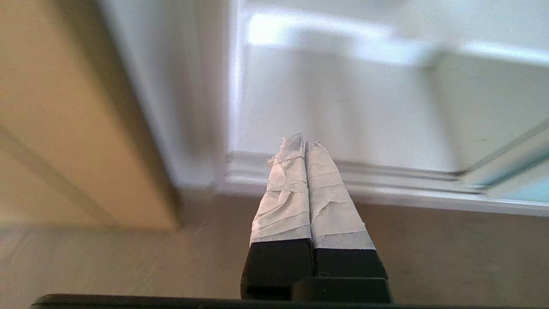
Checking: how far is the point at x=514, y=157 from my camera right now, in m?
0.726 metres.
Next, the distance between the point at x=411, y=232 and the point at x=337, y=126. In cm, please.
40.7 centimetres.
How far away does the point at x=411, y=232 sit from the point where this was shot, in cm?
86.4 centimetres.
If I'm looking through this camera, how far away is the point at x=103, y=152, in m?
0.395 metres.
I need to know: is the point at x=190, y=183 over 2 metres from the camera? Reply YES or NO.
NO.
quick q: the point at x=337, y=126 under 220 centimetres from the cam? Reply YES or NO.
YES.
